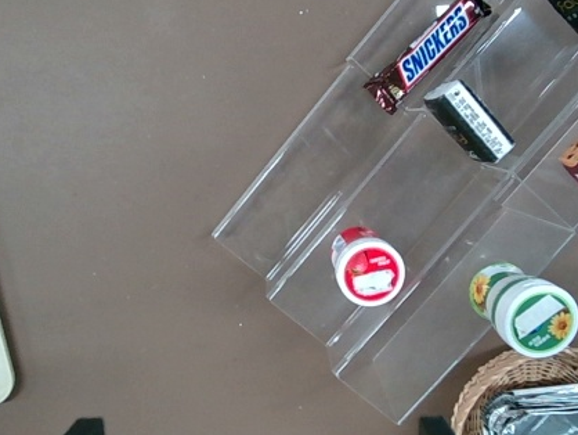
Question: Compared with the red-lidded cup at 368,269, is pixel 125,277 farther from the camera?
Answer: Yep.

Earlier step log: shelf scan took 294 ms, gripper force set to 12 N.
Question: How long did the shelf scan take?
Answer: The shelf scan took 294 ms.

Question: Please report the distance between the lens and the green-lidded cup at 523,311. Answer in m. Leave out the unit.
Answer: 0.372

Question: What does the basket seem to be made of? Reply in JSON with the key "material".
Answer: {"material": "wicker"}

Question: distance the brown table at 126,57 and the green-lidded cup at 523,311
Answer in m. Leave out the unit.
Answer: 0.452

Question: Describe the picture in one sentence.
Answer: A clear tiered stand holding a chocolate bar, small tubs and other packaged items sits on a brownish-grey surface, with a woven basket at the lower right.

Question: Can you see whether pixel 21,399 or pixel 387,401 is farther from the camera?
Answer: pixel 21,399

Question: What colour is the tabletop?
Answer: The tabletop is brownish-grey.

